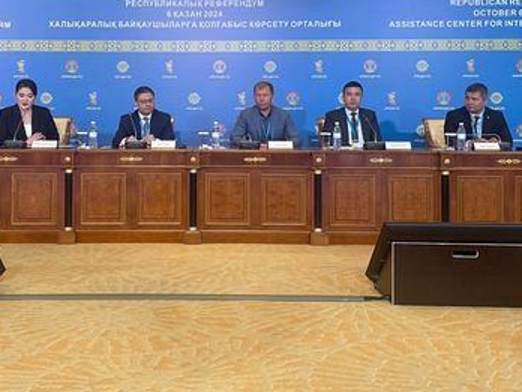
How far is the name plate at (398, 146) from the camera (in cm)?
461.3
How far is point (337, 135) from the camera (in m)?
4.785
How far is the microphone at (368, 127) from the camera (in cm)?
524.2
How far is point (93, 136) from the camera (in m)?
4.879
